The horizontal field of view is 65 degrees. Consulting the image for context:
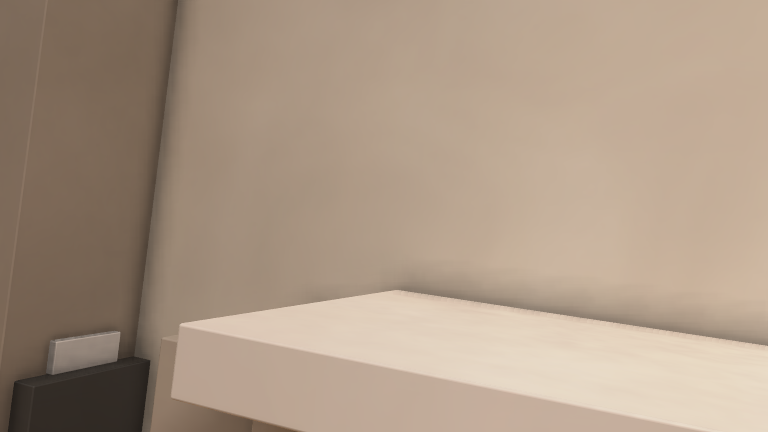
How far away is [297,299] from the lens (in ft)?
2.469

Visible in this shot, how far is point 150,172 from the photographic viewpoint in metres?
0.831

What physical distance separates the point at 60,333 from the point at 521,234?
553 millimetres

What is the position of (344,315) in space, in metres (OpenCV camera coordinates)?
(-0.030, 0.075, 0.457)

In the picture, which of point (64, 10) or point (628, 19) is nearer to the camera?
point (628, 19)

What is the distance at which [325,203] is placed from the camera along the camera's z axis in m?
0.747

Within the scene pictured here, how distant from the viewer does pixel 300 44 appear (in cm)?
77.4

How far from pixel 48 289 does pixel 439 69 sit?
1.710ft

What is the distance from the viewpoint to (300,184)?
76.1 centimetres

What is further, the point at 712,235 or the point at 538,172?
the point at 538,172

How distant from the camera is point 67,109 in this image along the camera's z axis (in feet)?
2.291

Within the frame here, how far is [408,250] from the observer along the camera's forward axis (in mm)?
705

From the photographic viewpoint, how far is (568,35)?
0.656 m

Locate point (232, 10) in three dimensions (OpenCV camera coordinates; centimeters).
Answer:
(-20.5, -27.8, 81.5)

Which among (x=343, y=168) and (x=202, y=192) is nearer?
(x=343, y=168)

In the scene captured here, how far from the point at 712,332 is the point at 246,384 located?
1.552 ft

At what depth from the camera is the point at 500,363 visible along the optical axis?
342 millimetres

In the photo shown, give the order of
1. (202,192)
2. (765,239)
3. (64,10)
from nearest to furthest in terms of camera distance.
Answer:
1. (765,239)
2. (64,10)
3. (202,192)

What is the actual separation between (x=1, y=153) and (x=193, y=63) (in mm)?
269

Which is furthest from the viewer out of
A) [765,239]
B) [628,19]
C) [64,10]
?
[64,10]

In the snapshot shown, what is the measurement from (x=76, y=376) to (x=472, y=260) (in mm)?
485

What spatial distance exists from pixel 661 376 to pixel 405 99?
0.452 metres

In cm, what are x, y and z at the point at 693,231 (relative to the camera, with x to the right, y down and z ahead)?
(30.9, 1.5, 60.1)
